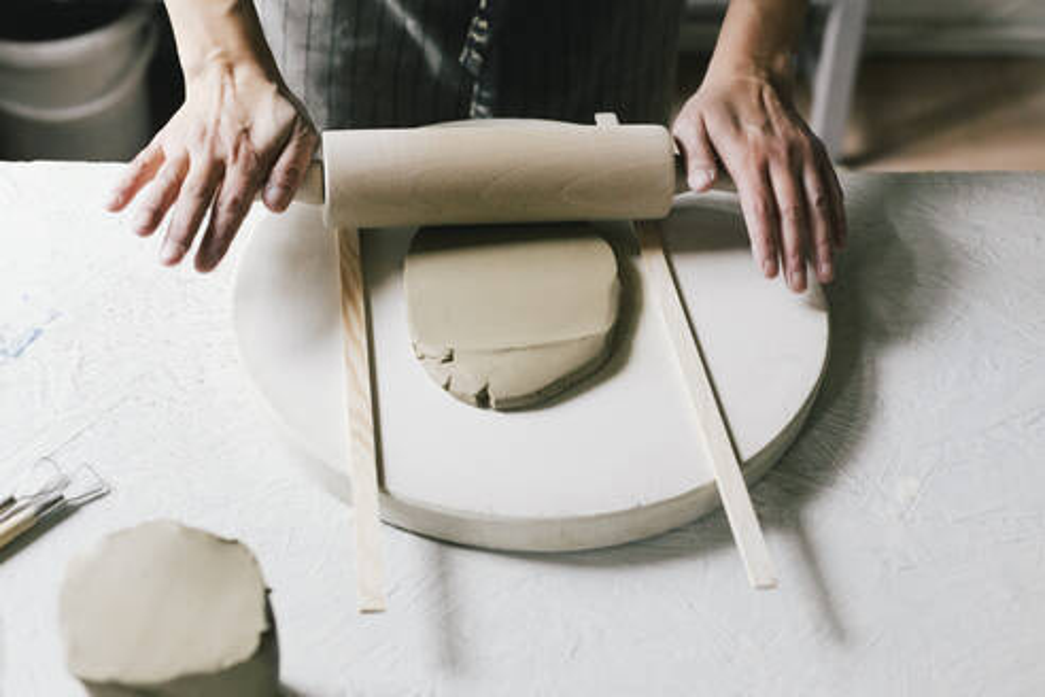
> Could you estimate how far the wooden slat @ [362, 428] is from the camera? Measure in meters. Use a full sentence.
Along the camera's viewing axis, the wooden slat @ [362, 428] is 1.013m out.
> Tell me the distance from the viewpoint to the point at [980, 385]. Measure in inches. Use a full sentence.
In camera coordinates, the point at [980, 385] has a depth of 44.4in.
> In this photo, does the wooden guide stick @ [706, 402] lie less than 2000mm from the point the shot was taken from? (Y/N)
Y
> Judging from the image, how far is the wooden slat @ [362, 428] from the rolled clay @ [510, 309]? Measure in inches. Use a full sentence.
The straight-line distance between the wooden slat @ [362, 428] and the rolled clay @ [510, 309] is 5.1in.
